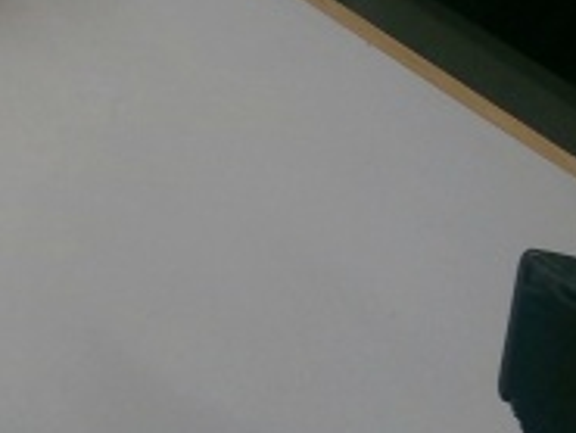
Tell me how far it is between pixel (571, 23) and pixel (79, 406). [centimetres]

approximately 181.6 cm

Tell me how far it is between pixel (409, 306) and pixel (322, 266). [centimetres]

approximately 3.8 cm

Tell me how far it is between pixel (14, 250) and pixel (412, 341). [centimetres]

approximately 14.6 cm

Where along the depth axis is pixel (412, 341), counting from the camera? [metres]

approximately 0.258 m

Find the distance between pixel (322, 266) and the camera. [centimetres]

approximately 26.2 cm

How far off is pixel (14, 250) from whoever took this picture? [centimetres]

approximately 19.0 cm

